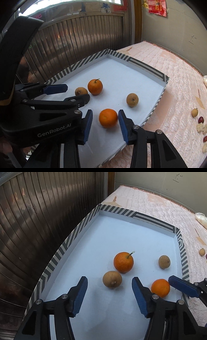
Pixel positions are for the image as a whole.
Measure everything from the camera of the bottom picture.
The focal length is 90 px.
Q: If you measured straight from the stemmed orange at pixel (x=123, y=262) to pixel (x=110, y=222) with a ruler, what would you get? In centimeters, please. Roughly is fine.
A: Best guess: 13 cm.
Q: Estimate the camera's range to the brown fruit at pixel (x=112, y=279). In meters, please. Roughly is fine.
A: Its depth is about 0.11 m.
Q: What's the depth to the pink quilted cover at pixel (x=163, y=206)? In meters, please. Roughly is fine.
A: 0.32 m, roughly.
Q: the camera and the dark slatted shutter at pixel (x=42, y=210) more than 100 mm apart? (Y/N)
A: Y.
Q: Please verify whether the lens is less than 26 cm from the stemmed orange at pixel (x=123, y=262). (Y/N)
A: Y.
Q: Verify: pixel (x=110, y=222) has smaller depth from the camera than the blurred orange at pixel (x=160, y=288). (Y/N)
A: N.
